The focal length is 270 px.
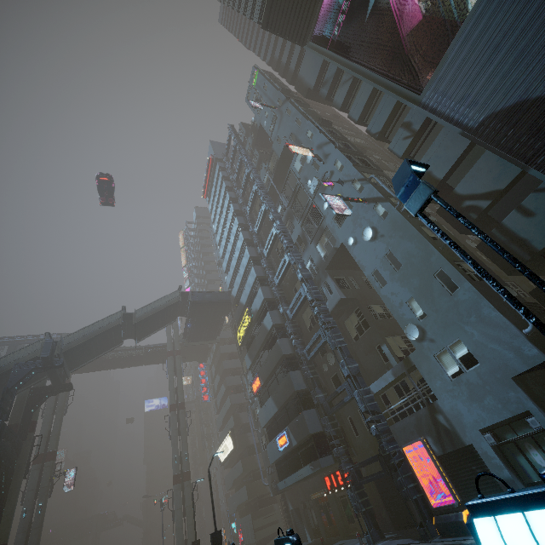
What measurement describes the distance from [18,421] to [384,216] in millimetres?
37583

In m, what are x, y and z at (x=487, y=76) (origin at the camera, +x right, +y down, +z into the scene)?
(8.31, -7.59, 10.53)

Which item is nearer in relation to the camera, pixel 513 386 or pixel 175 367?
pixel 513 386

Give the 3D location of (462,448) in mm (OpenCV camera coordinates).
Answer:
(8883, 8208, 12719)

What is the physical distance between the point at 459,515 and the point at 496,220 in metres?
13.0

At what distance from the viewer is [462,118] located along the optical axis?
446 inches

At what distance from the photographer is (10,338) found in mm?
43875

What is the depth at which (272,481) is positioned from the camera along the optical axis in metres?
26.9

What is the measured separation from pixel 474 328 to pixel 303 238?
1576cm

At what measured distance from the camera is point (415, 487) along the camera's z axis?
43.1 feet

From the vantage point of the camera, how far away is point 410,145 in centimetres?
1717

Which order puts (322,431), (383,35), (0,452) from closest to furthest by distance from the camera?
1. (322,431)
2. (0,452)
3. (383,35)

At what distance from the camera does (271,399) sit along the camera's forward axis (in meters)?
24.6

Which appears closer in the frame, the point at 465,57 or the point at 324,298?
the point at 465,57

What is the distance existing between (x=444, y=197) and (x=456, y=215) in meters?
15.4

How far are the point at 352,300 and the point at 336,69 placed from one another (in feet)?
65.7

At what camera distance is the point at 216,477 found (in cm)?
6184

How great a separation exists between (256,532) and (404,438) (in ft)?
100

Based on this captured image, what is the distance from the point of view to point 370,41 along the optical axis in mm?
38062

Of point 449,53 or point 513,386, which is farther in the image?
point 449,53

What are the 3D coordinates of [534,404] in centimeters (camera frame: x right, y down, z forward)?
(996, 501, 1037)

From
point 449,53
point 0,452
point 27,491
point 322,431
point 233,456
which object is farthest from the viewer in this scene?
point 233,456

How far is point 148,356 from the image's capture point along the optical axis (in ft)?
159
